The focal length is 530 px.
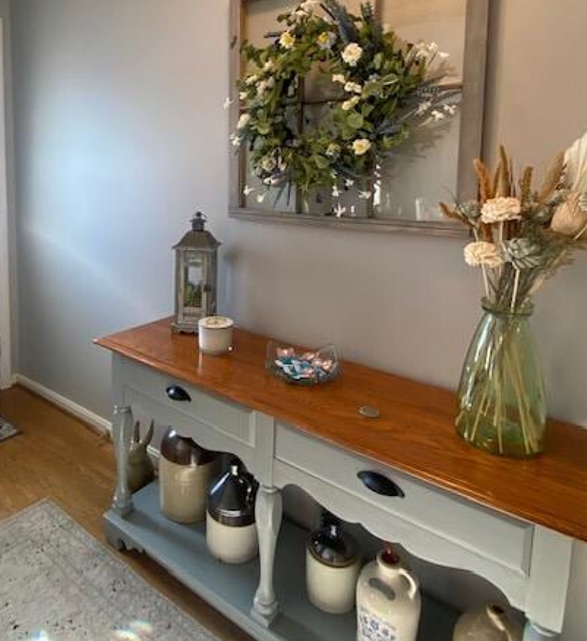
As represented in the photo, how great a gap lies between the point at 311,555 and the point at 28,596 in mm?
955

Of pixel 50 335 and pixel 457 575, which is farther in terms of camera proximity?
pixel 50 335

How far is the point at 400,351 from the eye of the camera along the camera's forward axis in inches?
64.5

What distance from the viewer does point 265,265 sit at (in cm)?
189

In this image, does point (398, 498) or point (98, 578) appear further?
point (98, 578)

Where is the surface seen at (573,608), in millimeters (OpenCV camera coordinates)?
(740, 767, 1479)

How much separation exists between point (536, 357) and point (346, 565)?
0.79 meters

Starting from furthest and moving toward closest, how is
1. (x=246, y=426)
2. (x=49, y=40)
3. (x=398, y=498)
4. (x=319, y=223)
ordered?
(x=49, y=40)
(x=319, y=223)
(x=246, y=426)
(x=398, y=498)

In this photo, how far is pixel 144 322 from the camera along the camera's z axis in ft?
7.78

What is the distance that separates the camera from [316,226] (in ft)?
5.68

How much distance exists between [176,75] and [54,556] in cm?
187

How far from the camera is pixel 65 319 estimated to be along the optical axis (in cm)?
278

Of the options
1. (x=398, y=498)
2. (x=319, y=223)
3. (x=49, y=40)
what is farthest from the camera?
(x=49, y=40)

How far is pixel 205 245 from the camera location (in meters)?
1.78

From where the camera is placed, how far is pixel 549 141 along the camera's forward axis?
1.34m

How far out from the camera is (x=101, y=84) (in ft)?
7.64

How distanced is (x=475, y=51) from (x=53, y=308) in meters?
2.40

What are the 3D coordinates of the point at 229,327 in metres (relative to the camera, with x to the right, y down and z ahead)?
(-0.21, 0.02, 1.68)

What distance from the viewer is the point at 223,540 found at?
5.52ft

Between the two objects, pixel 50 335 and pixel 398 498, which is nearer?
pixel 398 498

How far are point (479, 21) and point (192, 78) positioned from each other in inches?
41.7

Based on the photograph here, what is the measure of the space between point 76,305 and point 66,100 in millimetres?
1026

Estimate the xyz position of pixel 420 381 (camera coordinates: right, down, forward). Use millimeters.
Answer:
(373, 180, 1605)
